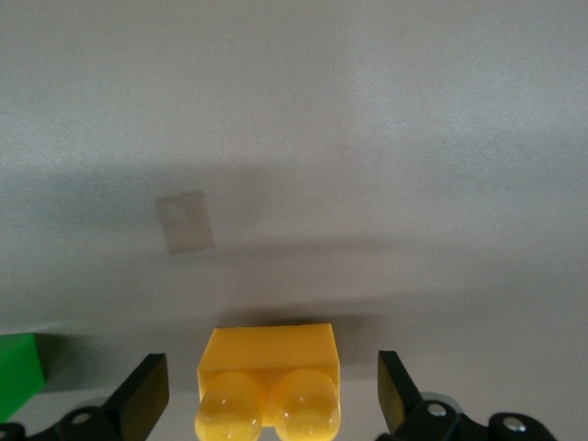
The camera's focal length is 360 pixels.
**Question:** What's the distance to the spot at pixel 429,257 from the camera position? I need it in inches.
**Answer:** The spot at pixel 429,257 sits 7.3 inches from the camera.

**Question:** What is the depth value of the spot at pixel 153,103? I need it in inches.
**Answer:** The distance between the lens and the spot at pixel 153,103 is 6.6 inches.

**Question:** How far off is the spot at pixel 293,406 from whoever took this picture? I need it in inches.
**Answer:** Seen from the camera, the spot at pixel 293,406 lies at a depth of 5.5 inches.

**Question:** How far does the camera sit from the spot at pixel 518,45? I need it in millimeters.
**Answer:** From where the picture was taken, the spot at pixel 518,45 is about 168 millimeters away.

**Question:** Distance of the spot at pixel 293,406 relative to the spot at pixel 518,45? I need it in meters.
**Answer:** The direct distance between the spot at pixel 518,45 and the spot at pixel 293,406 works out to 0.192 meters.

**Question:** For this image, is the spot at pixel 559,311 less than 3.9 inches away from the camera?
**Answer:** no

